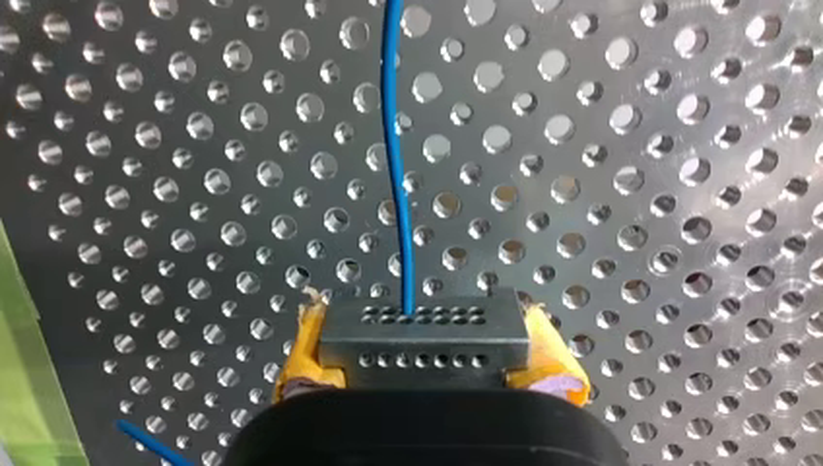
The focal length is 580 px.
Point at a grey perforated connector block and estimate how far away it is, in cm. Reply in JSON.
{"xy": [449, 346], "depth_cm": 11.4}
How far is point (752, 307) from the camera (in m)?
0.202
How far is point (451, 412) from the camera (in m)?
0.080
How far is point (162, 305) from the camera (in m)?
0.232
